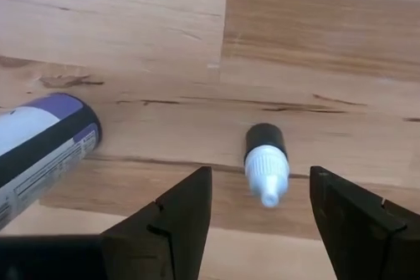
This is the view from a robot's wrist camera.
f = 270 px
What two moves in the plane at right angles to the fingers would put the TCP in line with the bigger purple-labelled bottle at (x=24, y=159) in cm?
left by 8.4, up by 1.4

